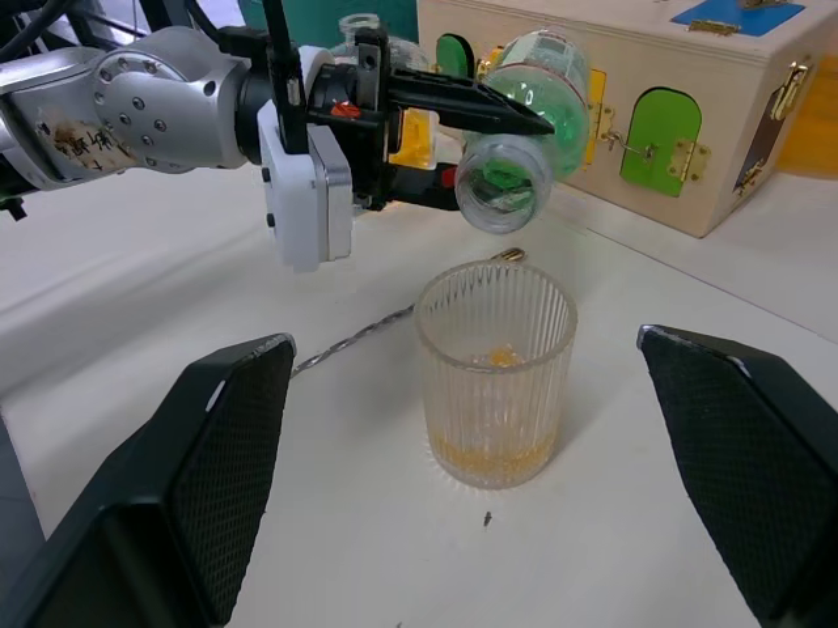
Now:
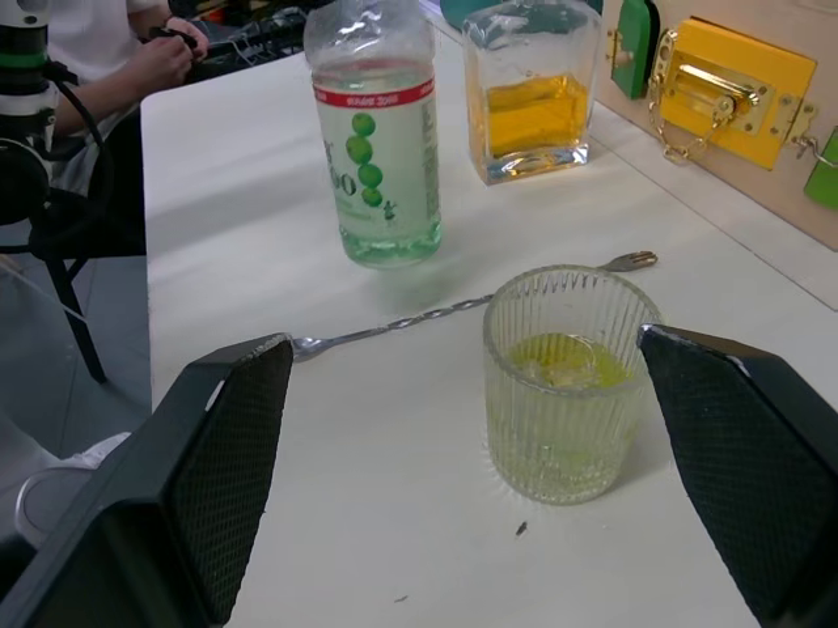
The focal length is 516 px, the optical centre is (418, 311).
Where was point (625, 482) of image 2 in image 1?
[559, 449]
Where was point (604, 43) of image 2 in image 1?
hidden
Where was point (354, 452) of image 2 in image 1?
[297, 501]
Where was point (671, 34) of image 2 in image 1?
[484, 63]
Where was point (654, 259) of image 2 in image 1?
[521, 254]
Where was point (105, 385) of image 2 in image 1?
out of view
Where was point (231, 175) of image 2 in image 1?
[68, 253]
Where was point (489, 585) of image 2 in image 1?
[472, 584]
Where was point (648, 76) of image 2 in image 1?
hidden
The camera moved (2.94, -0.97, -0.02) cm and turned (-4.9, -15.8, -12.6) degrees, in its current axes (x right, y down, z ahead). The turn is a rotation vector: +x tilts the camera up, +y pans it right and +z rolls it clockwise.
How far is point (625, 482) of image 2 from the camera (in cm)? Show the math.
In image 1: (559, 449)
Lens distortion: small
With the camera's turn undone = (559, 449) rotated by (4.9, 15.8, 12.6) degrees = (688, 462)
Disparity in x = 688 - 625 = 63 px
Pixels from centre = 688 - 418 = 270 px
Depth = (focal length * move right - pixels from centre * move ahead) / disparity = (516 * 2.94 - 270 * (-0.02)) / 63 = (1517.04 - (-5.4)) / 63 = 1522.44 / 63 = 24.2 cm
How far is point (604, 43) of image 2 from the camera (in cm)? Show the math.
In image 1: hidden, so can't triangulate
Depth by eye: about 45.8 cm
